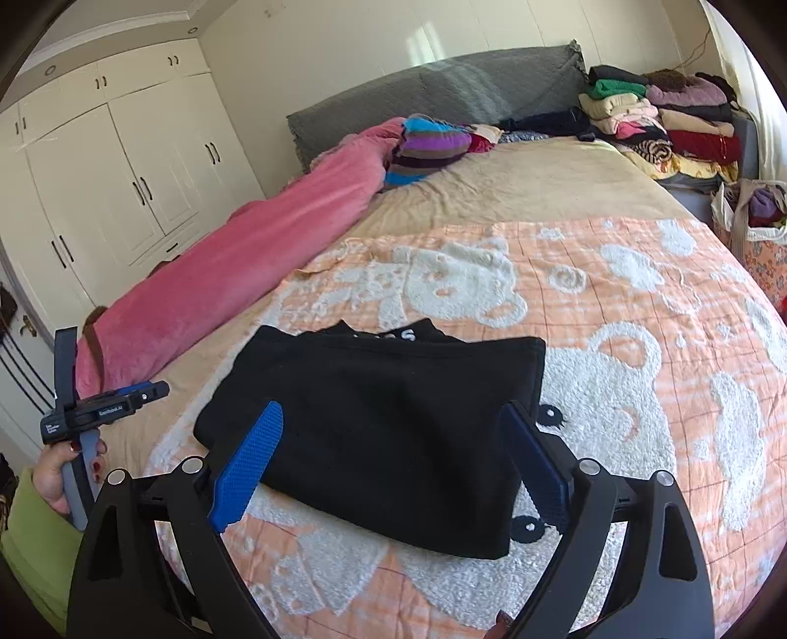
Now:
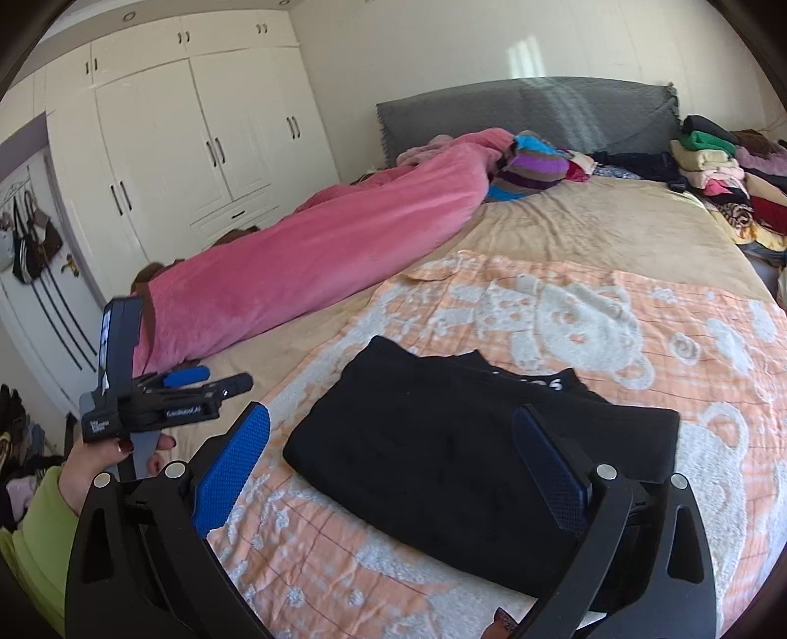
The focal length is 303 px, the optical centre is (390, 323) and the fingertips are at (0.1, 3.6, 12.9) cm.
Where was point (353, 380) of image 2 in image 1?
[242, 365]
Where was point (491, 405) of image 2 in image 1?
[346, 363]
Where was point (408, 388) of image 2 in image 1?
[281, 362]
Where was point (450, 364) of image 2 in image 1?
[318, 337]
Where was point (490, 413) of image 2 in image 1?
[344, 369]
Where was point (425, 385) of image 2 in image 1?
[296, 358]
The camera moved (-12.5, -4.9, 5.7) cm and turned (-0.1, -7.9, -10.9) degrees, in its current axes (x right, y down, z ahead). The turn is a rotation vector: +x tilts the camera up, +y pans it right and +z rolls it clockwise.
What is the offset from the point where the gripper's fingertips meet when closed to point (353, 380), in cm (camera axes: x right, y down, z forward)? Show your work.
Same point in image 1: (242, 365)
Lens distortion: too large to triangulate
Estimated depth ≈ 38.3 cm
Right of the camera ≈ -4.8 cm
Down from the camera ≈ 7.4 cm
Offset = (right, down, depth) − fingertips = (-4.8, 7.4, 38.3) − (0.1, 3.6, 12.9) = (-4.9, 3.8, 25.4) cm
Between the fingers? no
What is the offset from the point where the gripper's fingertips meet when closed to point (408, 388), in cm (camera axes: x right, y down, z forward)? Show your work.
Same point in image 1: (281, 362)
Lens distortion: too large to triangulate
Estimated depth ≈ 35.9 cm
Right of the camera = (x − centre x) × depth ÷ focal length = (408 − 390) × 35.9 ÷ 303 = 2.1 cm
Down from the camera = (y − centre y) × depth ÷ focal length = (388 − 323) × 35.9 ÷ 303 = 7.7 cm
Offset = (right, down, depth) − fingertips = (2.1, 7.7, 35.9) − (0.1, 3.6, 12.9) = (2.0, 4.1, 23.0) cm
Between the fingers? no
